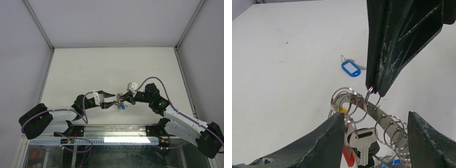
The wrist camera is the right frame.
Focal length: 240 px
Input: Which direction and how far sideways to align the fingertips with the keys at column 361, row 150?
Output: left: 0.5 in
